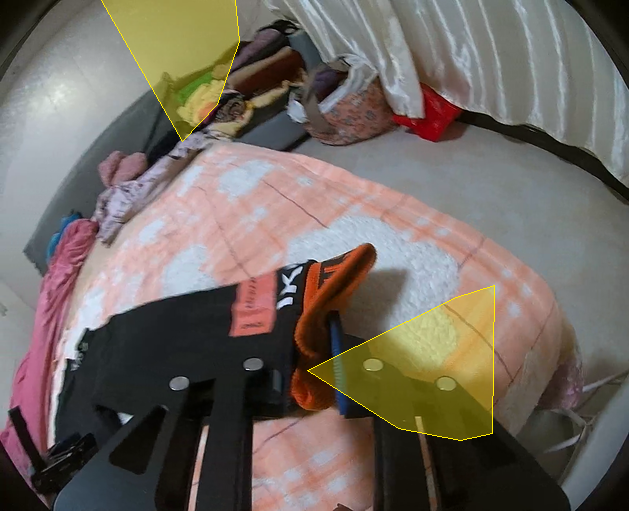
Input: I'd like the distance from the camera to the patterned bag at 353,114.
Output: About 41.9 inches
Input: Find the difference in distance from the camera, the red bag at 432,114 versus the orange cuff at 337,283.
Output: About 30.2 inches
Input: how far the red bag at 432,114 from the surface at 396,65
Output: About 11.4 inches
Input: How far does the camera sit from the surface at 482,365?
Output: About 3.6 inches
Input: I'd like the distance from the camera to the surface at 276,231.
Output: About 8.8 inches
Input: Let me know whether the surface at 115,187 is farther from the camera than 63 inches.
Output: No
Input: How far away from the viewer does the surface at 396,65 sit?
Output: About 31.0 inches
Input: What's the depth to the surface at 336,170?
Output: About 9.7 inches
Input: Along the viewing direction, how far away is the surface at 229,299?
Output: About 7.5 inches
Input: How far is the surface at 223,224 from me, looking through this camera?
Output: About 10.8 inches
